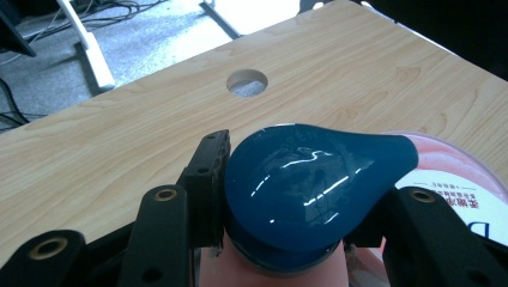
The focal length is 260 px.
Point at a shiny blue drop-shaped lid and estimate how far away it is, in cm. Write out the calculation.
Position in the image: (310, 175)
Edge pixels: (225, 179), (380, 197)
Size in pixels = √((380 - 225)² + (197 - 179)²) = 156 px
Actual size ≈ 4.5 cm
Distance from the camera = focal length × actual size / size in pixels = 260 × 4.5 / 156 = 7.5 cm
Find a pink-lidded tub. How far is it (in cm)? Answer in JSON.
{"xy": [451, 172], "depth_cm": 15.4}
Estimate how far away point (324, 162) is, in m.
0.074
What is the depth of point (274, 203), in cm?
7.0
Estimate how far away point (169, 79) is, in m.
0.319
